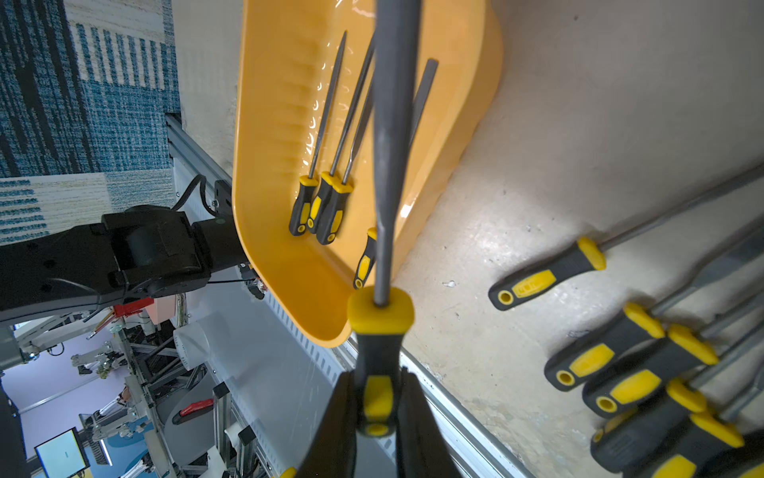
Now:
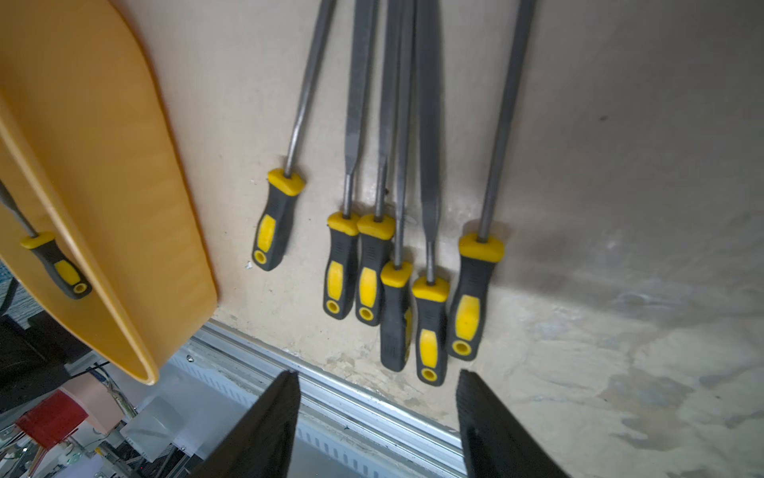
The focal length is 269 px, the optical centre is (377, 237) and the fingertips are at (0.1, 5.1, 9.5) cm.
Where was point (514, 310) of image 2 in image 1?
out of view
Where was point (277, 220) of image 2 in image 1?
[556, 279]
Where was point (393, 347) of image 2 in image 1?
[631, 454]
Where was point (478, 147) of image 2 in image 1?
out of view
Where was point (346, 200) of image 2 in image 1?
[668, 302]
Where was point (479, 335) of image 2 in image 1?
out of view
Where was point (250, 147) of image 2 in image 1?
[554, 202]
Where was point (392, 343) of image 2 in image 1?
[633, 450]
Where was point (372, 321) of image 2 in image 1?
[608, 414]
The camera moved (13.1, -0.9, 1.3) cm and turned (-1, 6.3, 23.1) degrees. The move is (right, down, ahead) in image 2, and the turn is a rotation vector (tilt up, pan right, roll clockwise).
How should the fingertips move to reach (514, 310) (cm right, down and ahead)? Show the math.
Match in image 1: out of view, so can't triangulate
Depth ≈ 12.1 cm
Right of the camera ≈ 6.2 cm
Down from the camera ≈ 3.1 cm
From the fingertips = (right, down, depth) - fingertips = (6.2, 3.1, 12.1) - (0.1, 5.1, 9.5) = (6.1, -2.0, 2.6) cm
Between the fingers? no
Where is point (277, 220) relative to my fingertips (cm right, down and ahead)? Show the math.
Match in image 1: (556, 279)
Lens distortion: small
Without the rotation = (556, 279) rotated by (1, -6.3, -23.1) degrees = (518, 209)
Shift in x = 518 - 277 = 241 px
Pixels from centre = 518 - 377 = 141 px
Depth = (focal length * move right - pixels from centre * move ahead) / shift = (269 * 13.1 - 141 * 1.3) / 241 = (3523.9 - 183.3) / 241 = 3340.6 / 241 = 13.9 cm
Right of the camera = (x - centre x) * depth / focal length = (277 - 377) * 13.9 / 269 = -5.2 cm
Down from the camera = (y - centre y) * depth / focal length = (220 - 237) * 13.9 / 269 = -0.9 cm
From the fingertips = (right, down, depth) - fingertips = (-5.2, -0.9, 13.9) - (0.1, 5.1, 9.5) = (-5.3, -6.0, 4.4) cm
Between the fingers? no
